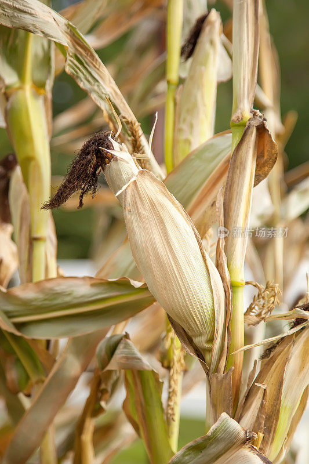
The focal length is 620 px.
Question: Edge to edge, how wide is the papery husk at (170,256)?
Answer: Around 62 millimeters across.

Question: Across, is the brown corn silk tuft at (84,170) bigger than 60 millimeters? True or false?
Answer: false

Question: Quick question, how long is the papery husk at (170,256)?
Answer: Around 219 millimeters, longest side.

Question: What would the brown corn silk tuft at (84,170) measure tip to tip?
Answer: Around 94 millimeters long.

